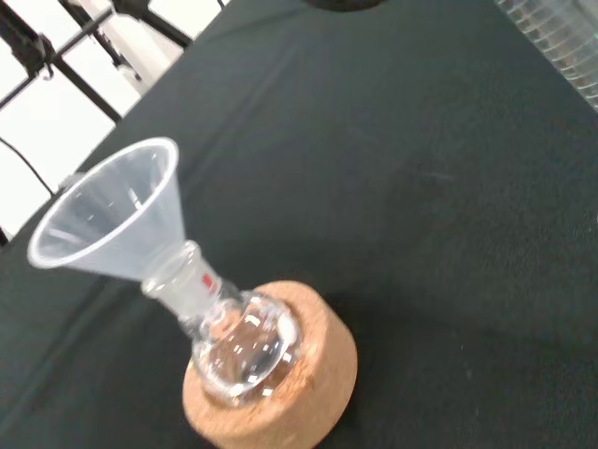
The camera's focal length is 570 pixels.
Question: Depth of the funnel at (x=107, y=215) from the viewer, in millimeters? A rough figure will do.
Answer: 242 millimeters

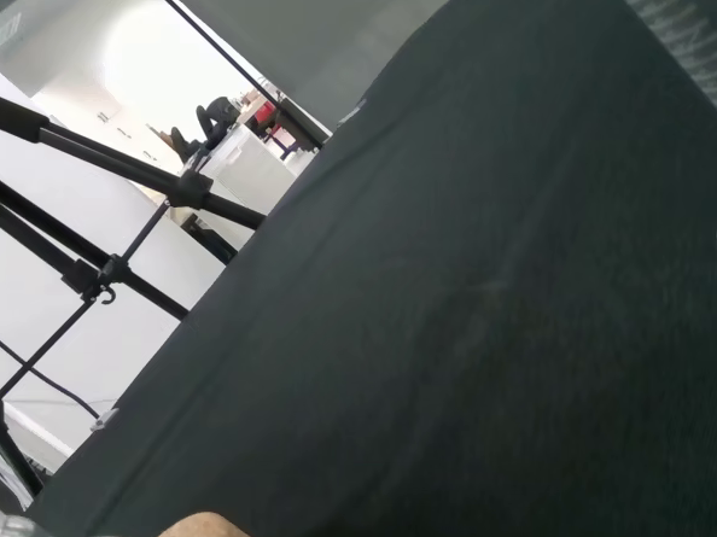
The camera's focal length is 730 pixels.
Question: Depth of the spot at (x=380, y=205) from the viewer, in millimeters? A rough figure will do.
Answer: 427 millimeters

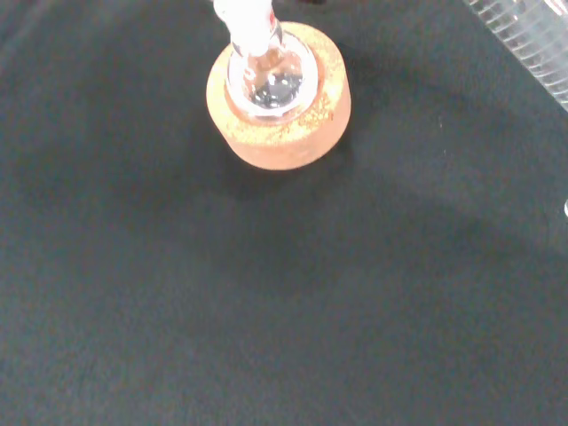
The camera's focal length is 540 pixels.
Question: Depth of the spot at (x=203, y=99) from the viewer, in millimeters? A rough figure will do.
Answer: 346 millimeters

